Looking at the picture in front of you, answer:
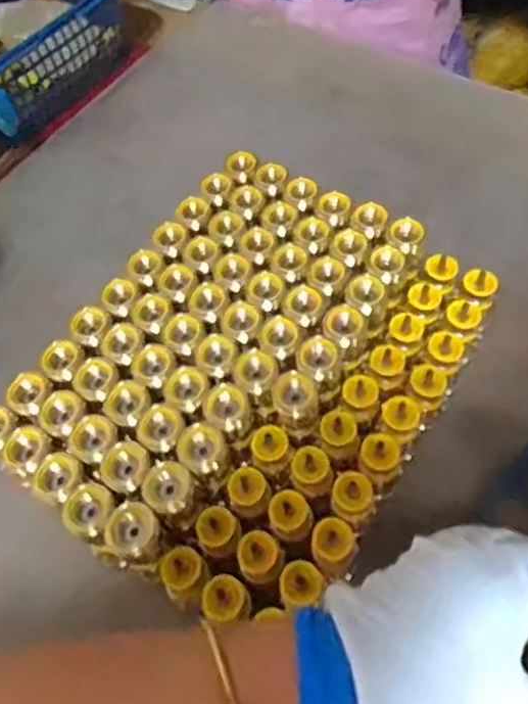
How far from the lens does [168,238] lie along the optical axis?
0.526 metres

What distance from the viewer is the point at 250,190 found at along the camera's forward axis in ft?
1.762

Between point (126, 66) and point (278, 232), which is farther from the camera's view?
point (126, 66)

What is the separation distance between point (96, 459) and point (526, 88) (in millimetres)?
1435

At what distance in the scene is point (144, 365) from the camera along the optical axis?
0.473 metres

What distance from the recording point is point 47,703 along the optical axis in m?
0.309

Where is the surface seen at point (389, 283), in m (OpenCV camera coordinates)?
(0.097, -0.054, 0.501)

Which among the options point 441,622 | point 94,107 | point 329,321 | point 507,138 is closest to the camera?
point 441,622

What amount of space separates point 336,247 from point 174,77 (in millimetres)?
403

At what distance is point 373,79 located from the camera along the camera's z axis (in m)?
0.701

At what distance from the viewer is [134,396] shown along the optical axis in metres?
0.466

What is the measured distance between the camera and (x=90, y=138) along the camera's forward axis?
71.6 cm

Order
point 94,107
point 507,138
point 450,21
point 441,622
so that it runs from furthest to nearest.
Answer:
1. point 450,21
2. point 94,107
3. point 507,138
4. point 441,622

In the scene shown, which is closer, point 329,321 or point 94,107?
point 329,321

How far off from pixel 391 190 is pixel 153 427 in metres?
0.405

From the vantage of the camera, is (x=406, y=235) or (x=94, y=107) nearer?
(x=406, y=235)

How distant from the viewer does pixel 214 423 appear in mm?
454

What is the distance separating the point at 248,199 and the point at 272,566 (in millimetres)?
281

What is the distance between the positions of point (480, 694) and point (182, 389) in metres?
0.250

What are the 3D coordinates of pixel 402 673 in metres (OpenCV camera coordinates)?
(0.060, 0.136, 0.304)

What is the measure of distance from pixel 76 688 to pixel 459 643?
17.0cm

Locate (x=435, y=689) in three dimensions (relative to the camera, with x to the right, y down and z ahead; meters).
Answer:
(0.075, 0.144, 0.306)

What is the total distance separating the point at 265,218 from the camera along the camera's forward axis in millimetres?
529
